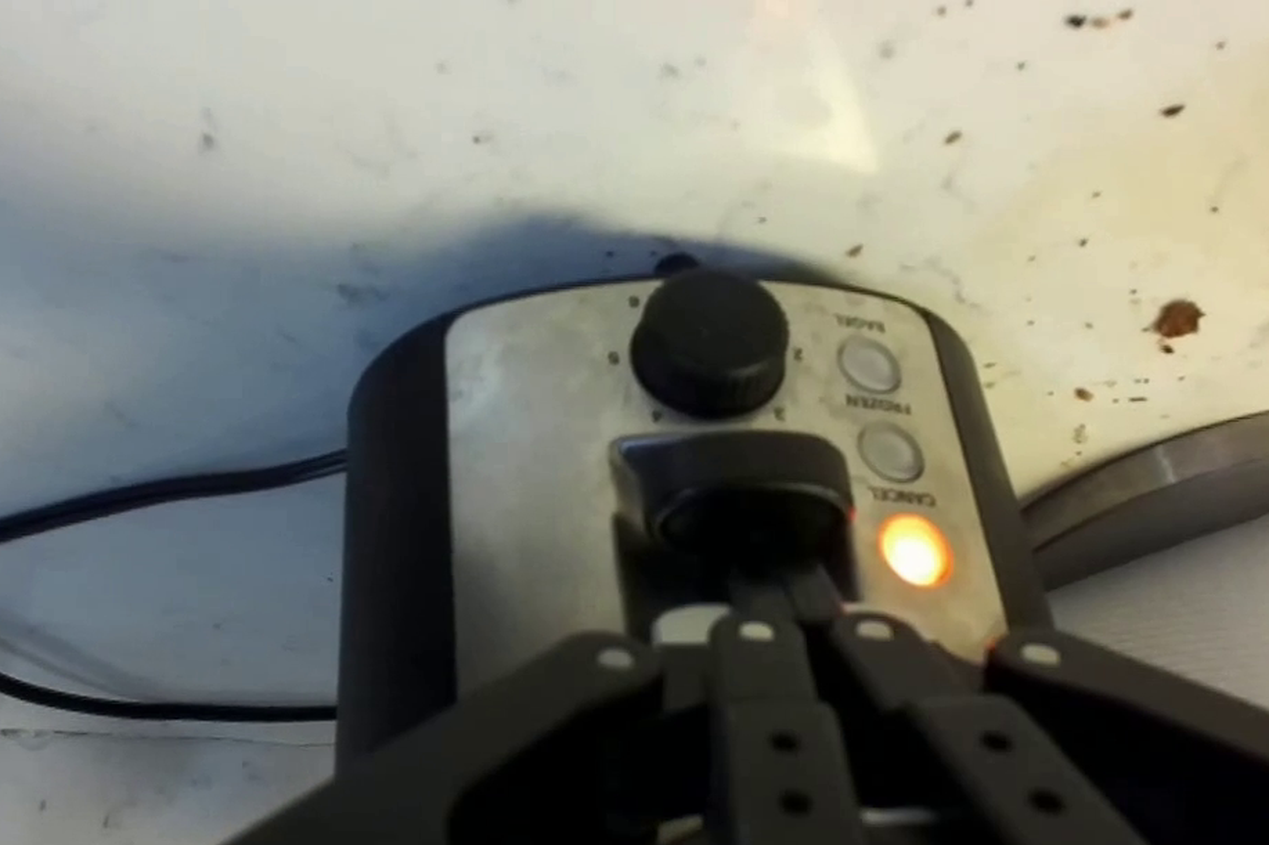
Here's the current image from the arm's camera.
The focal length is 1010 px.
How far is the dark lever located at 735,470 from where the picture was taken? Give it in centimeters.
16.9cm
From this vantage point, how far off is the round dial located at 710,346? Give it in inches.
7.1in
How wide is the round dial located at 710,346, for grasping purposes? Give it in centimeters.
2.8cm
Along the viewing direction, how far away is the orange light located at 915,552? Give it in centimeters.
18.1cm
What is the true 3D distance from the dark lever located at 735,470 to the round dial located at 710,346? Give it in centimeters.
2.6cm
